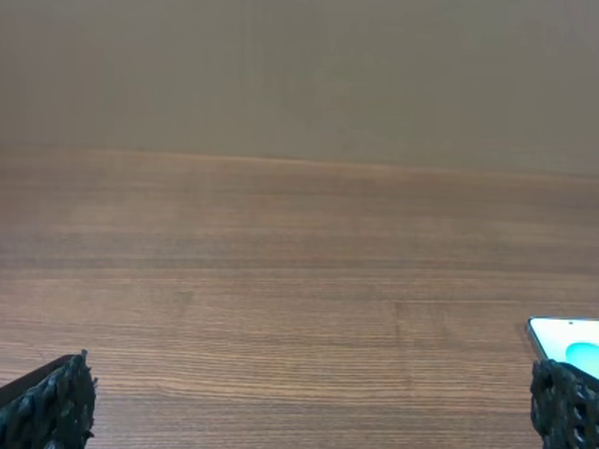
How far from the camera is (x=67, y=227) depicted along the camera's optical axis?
469 mm

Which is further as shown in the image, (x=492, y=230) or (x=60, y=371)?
(x=492, y=230)

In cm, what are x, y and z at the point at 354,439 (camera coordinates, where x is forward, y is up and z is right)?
(27.9, -12.7, 3.3)

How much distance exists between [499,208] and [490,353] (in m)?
0.244

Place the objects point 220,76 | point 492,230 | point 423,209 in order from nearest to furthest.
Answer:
1. point 492,230
2. point 423,209
3. point 220,76

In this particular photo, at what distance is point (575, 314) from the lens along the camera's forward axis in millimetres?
382

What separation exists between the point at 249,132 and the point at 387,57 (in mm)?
199

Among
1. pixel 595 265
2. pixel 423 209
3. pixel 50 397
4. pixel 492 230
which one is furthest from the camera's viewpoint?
pixel 423 209

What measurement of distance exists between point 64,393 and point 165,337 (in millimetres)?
269

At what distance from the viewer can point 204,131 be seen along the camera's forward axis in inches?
24.40

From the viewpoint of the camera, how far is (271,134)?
61.9cm

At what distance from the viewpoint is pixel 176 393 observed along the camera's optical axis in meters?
0.305

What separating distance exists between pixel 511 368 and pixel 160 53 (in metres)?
0.504

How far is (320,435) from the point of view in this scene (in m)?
0.282

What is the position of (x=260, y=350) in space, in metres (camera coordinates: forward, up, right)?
(0.338, -0.090, -0.027)

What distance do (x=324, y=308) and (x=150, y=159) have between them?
0.353 metres

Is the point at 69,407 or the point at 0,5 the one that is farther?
the point at 0,5

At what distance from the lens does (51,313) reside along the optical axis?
365mm

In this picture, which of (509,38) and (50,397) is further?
(509,38)

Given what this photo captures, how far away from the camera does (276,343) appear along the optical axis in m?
0.345

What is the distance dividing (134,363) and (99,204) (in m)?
0.242

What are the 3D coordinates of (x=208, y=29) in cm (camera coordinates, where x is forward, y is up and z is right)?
(55.3, 22.9, -10.6)

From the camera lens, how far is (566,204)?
55.5 cm
